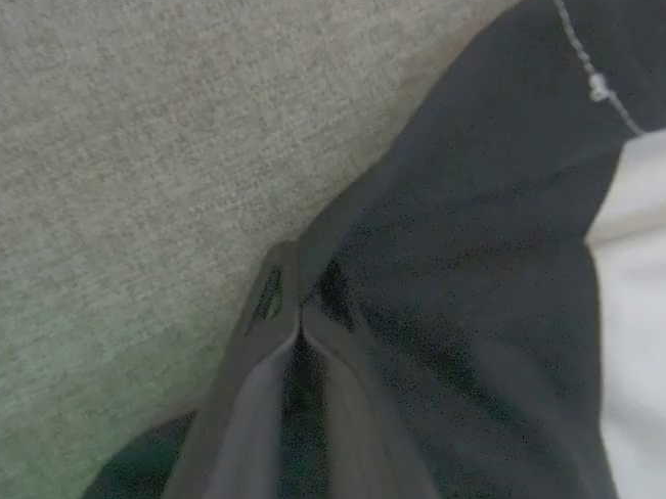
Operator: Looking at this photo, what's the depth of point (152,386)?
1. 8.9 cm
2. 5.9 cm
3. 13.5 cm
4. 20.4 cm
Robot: 1. 8.9 cm
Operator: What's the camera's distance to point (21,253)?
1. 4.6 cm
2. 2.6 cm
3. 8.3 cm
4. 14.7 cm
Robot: 3. 8.3 cm
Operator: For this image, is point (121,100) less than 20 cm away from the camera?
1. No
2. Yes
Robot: 2. Yes
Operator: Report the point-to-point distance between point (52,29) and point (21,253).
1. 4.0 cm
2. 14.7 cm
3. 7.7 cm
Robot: 1. 4.0 cm
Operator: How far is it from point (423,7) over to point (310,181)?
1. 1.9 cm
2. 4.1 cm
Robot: 2. 4.1 cm
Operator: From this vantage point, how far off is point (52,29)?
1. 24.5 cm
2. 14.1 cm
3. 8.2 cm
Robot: 3. 8.2 cm
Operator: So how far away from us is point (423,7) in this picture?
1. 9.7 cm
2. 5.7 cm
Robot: 1. 9.7 cm
